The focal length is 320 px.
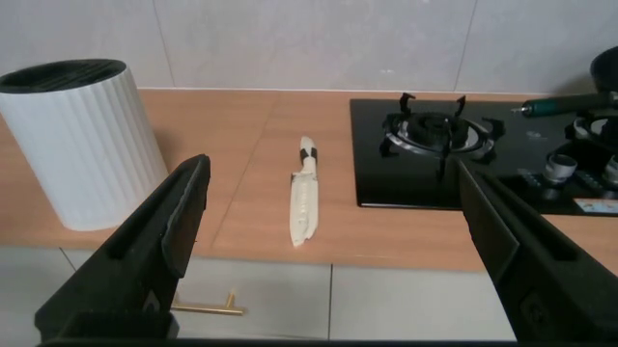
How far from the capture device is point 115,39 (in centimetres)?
82.8

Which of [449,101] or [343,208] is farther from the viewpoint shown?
[449,101]

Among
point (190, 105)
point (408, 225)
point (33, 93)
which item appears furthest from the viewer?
point (190, 105)

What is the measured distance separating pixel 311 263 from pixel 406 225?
143 millimetres

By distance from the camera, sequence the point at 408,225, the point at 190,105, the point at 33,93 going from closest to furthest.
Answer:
the point at 33,93
the point at 408,225
the point at 190,105

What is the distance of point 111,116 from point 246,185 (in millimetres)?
213

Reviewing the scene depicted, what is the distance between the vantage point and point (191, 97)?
830 mm

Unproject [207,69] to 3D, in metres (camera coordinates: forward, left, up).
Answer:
(0.858, 0.273, 0.280)

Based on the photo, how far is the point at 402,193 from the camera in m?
0.496

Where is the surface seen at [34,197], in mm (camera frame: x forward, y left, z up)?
(489, 425, -38)

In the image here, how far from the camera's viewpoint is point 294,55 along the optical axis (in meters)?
0.824

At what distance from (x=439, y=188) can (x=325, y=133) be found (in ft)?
0.843

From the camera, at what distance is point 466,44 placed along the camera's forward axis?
0.791m

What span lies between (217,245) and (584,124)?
0.676 metres

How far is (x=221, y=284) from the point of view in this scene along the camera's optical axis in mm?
455

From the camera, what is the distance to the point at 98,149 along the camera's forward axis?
371mm

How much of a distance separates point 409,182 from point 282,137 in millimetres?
269

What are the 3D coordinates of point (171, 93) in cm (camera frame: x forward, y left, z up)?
(85.9, 37.1, 21.7)

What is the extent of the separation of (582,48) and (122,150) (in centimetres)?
103.7

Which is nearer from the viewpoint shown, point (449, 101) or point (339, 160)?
point (339, 160)

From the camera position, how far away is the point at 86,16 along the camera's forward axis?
0.802m

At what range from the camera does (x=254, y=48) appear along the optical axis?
81.9cm
